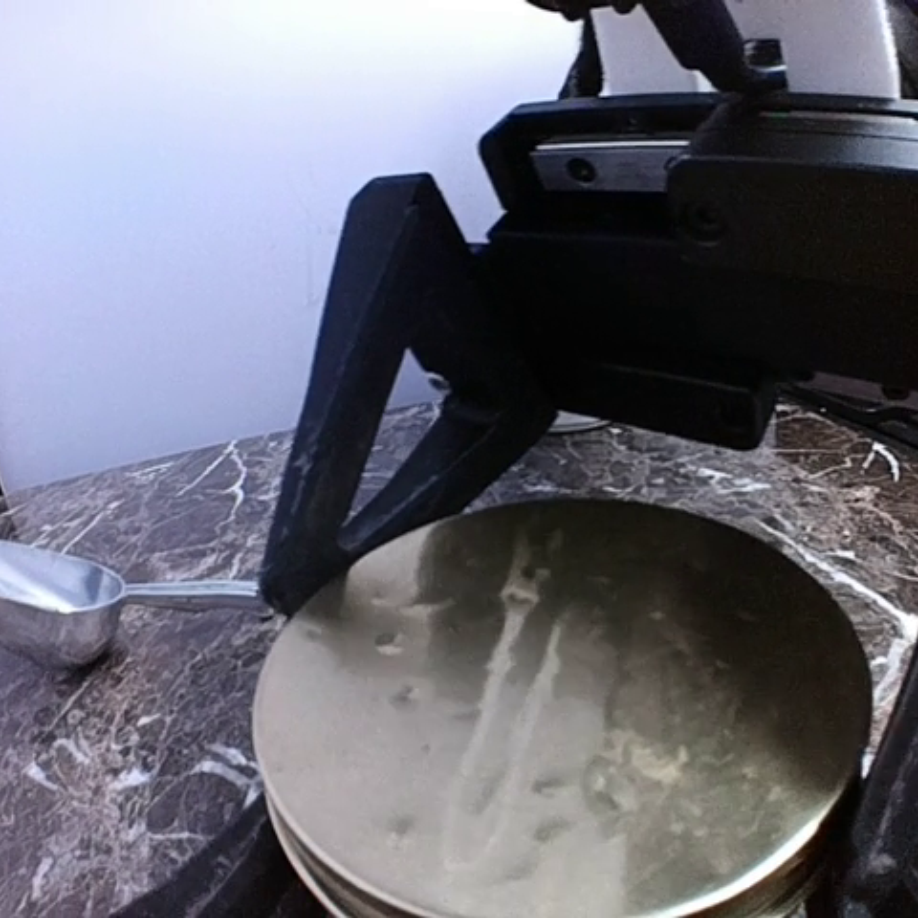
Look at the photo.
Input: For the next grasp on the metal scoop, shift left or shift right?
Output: From what I can see, left.
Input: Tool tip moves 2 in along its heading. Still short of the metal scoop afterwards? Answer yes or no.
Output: yes
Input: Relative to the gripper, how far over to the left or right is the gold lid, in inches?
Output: About 0.1 in left, I think.
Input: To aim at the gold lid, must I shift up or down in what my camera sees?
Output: It has to go up to point at the gold lid.
